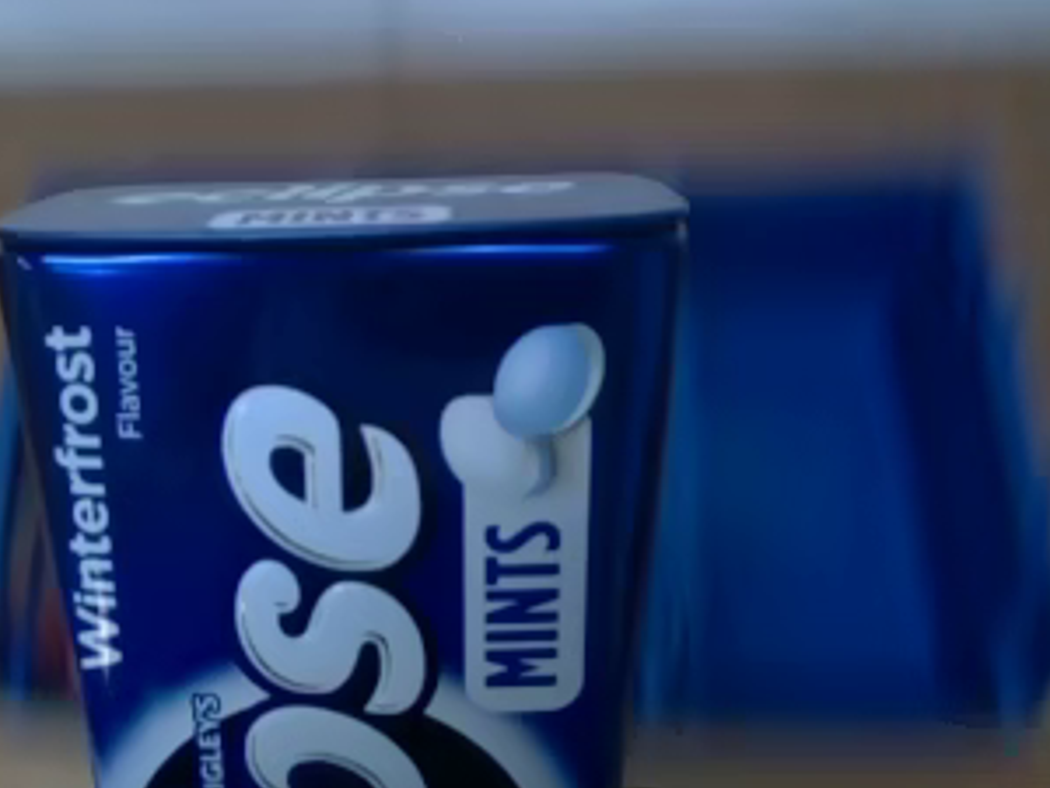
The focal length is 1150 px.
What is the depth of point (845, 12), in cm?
46.2
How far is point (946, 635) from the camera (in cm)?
35.7
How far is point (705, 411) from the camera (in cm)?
39.9
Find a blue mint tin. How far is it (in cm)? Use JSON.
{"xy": [358, 642], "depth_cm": 6.6}
